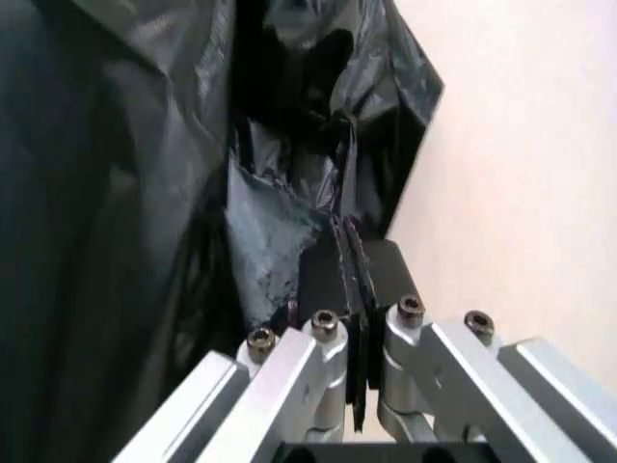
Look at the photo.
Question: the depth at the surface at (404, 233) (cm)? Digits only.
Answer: 28.0

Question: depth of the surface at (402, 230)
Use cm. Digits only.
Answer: 28.0

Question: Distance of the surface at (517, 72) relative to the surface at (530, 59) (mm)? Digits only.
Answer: 14

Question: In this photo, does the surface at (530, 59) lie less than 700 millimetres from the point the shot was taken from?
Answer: yes

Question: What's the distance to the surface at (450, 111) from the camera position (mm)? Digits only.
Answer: 276

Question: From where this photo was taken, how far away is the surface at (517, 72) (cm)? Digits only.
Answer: 27.0

